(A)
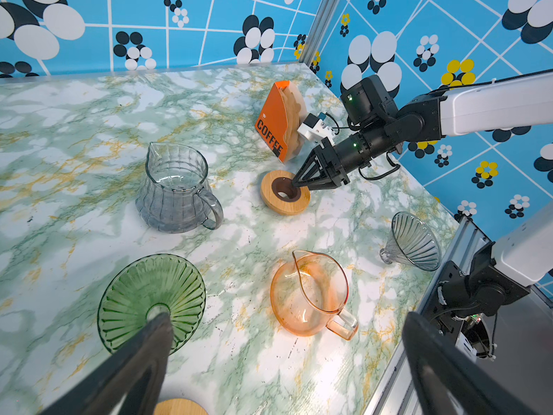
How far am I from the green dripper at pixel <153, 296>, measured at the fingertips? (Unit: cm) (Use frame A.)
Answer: 26.8
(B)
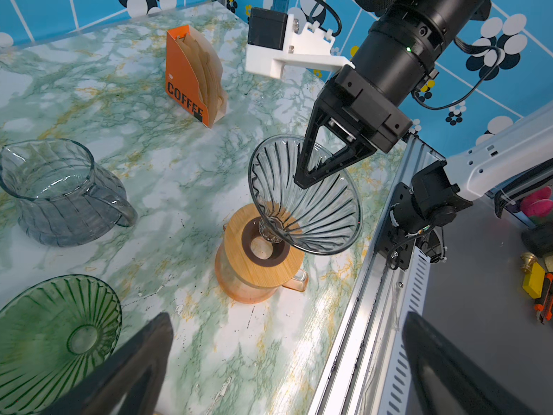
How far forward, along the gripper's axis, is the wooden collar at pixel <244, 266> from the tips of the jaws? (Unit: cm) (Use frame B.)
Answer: 13.7
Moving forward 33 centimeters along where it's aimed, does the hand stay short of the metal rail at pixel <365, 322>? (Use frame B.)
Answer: no
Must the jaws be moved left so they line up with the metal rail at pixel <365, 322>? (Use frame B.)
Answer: no
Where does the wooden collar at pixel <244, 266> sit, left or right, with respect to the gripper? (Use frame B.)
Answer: left
